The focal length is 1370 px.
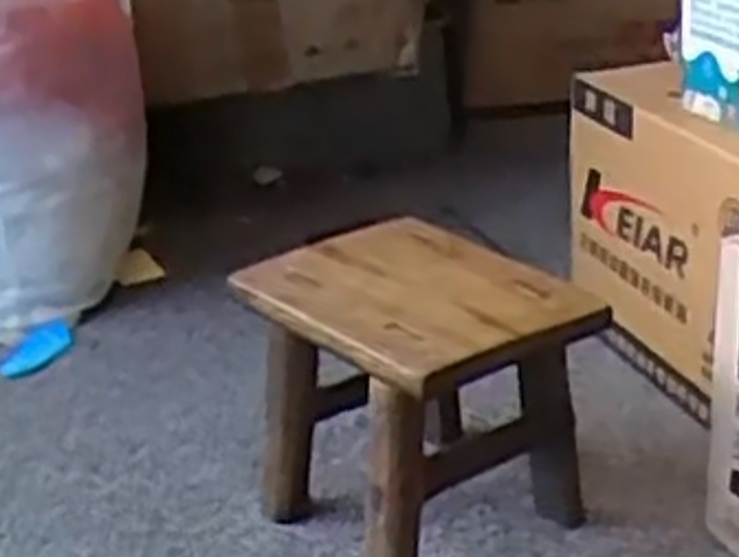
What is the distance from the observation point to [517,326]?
3.121 ft

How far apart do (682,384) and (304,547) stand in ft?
1.300

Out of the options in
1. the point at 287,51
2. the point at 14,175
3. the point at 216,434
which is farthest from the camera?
the point at 287,51

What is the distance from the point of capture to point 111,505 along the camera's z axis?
1141 mm

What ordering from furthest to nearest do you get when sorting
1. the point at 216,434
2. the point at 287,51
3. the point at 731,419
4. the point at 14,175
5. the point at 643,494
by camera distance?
the point at 287,51
the point at 14,175
the point at 216,434
the point at 643,494
the point at 731,419

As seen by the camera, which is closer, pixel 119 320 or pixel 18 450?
pixel 18 450

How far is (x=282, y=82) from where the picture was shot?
1.801 m

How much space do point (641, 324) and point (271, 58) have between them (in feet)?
2.351

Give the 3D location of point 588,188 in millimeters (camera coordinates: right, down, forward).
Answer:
(218, -90, 1362)

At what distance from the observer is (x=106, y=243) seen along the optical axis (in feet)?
5.099

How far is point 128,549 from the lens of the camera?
1078mm

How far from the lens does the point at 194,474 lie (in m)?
1.181

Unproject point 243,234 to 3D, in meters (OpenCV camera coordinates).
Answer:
(-0.176, -0.061, 1.923)

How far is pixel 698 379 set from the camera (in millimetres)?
1210

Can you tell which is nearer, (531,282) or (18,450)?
(531,282)

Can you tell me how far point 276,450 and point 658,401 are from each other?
37.9 cm

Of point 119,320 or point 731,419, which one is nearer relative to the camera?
point 731,419

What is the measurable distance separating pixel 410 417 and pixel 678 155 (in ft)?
1.350

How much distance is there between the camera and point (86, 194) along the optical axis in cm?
151.2

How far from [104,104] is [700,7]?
0.677 metres

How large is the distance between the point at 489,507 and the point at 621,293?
1.042 ft

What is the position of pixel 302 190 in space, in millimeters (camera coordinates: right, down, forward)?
(-94, -123, 1931)

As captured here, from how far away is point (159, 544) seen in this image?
42.38 inches
